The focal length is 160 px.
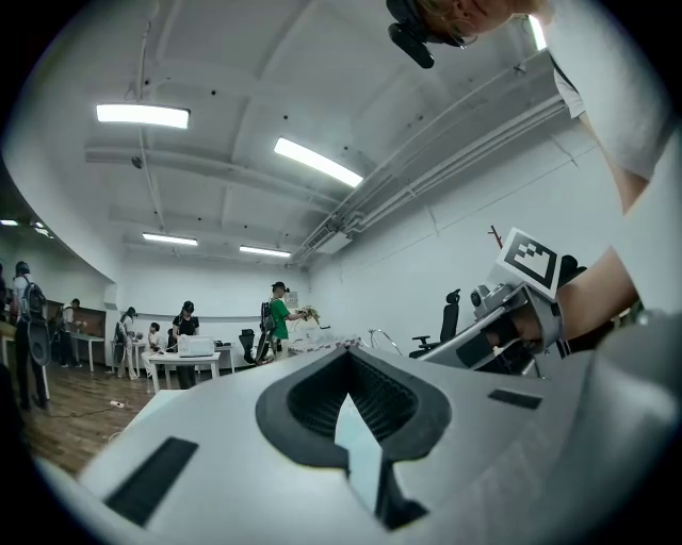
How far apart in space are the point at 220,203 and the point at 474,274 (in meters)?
4.81

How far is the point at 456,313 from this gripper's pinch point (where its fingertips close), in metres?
2.02

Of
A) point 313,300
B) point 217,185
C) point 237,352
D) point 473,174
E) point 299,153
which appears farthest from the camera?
point 313,300

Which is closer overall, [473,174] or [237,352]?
[473,174]

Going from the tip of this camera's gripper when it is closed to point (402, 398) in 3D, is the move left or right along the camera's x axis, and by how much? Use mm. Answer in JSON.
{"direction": "right", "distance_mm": 18}

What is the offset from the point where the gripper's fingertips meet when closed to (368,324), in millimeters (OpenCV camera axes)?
(490, 1158, 3226)

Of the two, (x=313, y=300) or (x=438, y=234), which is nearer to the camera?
(x=438, y=234)

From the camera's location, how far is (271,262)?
16.031ft

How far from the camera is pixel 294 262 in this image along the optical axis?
5217 mm

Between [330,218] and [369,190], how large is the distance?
1049 millimetres

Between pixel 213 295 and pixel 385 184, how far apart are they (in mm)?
4965

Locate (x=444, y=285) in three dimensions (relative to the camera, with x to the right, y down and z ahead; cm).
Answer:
(156.3, 28.1, 228.3)

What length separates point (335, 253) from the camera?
4607 millimetres

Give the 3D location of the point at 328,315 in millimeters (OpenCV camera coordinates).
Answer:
(-461, 1358, 4453)

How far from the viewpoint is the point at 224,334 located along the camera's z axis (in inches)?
137.06

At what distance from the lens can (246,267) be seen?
445.6 centimetres

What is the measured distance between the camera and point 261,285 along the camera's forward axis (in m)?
4.57

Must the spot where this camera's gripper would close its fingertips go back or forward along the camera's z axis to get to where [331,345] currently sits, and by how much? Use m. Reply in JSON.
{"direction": "forward", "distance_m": 1.987}

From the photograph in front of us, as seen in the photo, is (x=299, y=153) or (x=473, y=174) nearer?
(x=299, y=153)

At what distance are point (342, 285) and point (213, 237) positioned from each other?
360.0 centimetres

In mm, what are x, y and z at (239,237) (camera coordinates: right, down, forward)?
(-2610, -745, 3531)

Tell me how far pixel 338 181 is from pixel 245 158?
68.08 inches

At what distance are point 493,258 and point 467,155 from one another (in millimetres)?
1523

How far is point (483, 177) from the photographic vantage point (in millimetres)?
1893

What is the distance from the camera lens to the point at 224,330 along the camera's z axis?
3.53 metres

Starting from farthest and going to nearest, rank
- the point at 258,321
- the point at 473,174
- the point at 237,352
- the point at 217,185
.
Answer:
the point at 258,321
the point at 237,352
the point at 217,185
the point at 473,174

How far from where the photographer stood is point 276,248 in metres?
4.18
